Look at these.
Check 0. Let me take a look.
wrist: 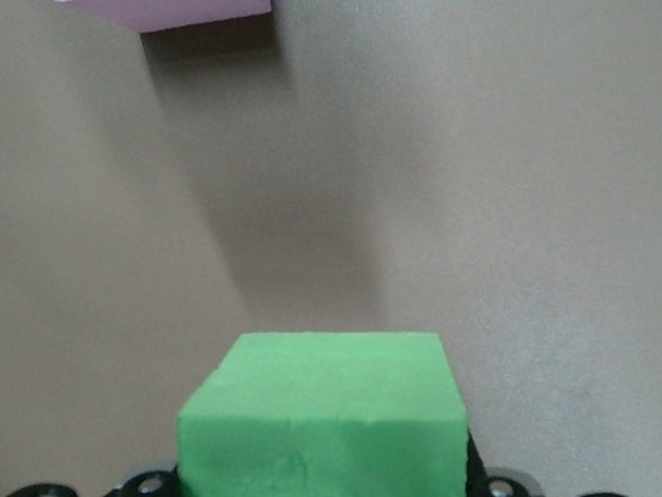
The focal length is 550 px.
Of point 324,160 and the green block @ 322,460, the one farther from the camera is point 324,160.
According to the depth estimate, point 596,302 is 23.8 cm from the camera.
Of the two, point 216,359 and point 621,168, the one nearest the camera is point 621,168.
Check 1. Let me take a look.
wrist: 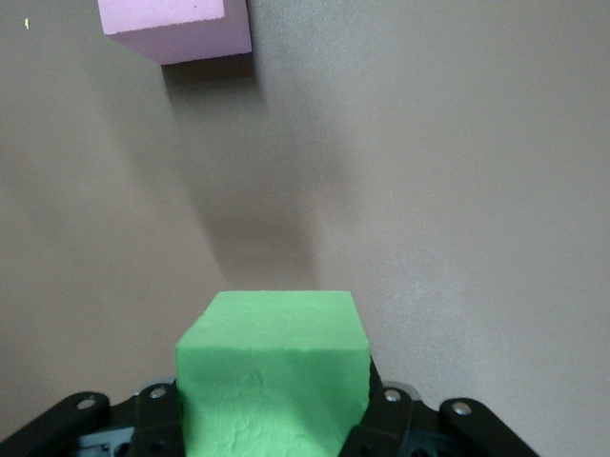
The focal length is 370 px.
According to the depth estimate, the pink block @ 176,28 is 17.9 cm from the camera.
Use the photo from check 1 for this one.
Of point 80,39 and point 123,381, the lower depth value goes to point 80,39.
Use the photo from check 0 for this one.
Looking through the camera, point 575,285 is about 23.8 cm away.
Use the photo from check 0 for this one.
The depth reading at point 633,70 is 21.7 cm.
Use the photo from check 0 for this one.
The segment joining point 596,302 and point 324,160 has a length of 13.7 cm.
